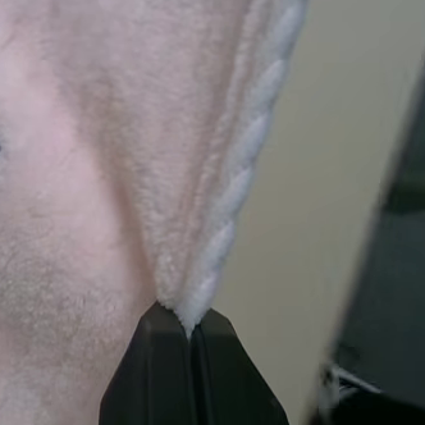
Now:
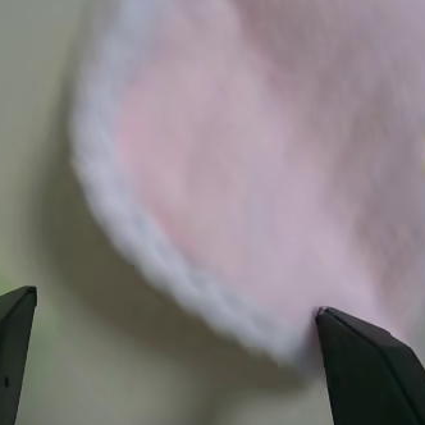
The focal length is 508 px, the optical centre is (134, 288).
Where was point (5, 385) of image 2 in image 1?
on the gripper
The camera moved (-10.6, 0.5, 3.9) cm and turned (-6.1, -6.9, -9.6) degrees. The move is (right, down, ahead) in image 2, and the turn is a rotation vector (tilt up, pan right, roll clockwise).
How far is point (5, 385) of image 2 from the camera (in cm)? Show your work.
Match in image 1: it moves with the camera, so can't triangulate
Depth ≈ 10.1 cm
